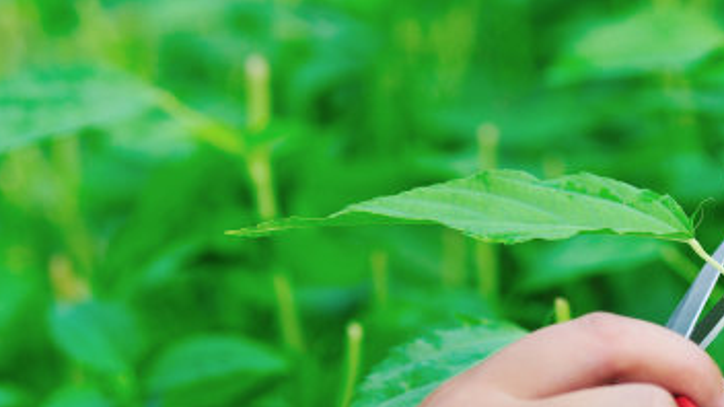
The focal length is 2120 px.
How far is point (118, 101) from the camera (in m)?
0.96
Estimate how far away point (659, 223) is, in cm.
65.9
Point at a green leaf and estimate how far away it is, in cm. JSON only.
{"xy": [513, 208], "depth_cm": 66.9}
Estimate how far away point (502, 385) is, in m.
0.64
